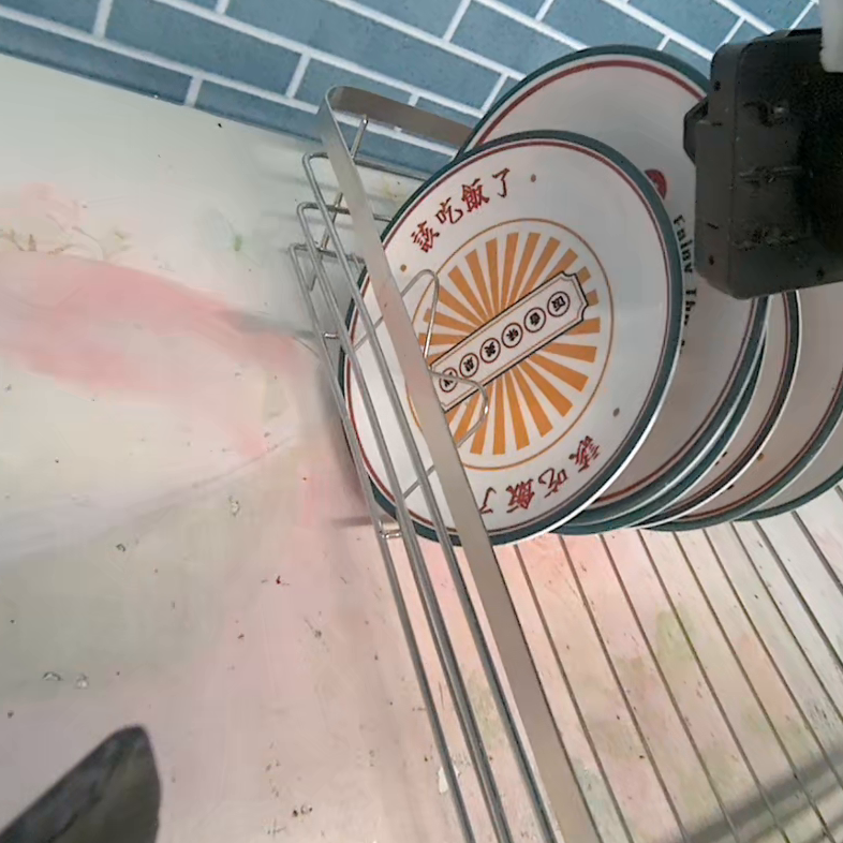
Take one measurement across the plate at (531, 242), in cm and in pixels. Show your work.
Real size ≈ 17.1 cm
Edge pixels: (499, 138), (604, 491)
Apparent size = √((604 − 499)² + (491 − 138)²) = 368 px
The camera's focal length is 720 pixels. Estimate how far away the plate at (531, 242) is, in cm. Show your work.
Distance from the camera = focal length × real size ÷ apparent size = 720 × 17.1 ÷ 368 = 33.5 cm
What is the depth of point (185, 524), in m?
0.296
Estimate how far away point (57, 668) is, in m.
0.239
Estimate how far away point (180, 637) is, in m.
0.266
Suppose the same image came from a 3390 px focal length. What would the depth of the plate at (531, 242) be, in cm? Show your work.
Distance from the camera = focal length × real size ÷ apparent size = 3390 × 17.1 ÷ 368 = 157.5 cm
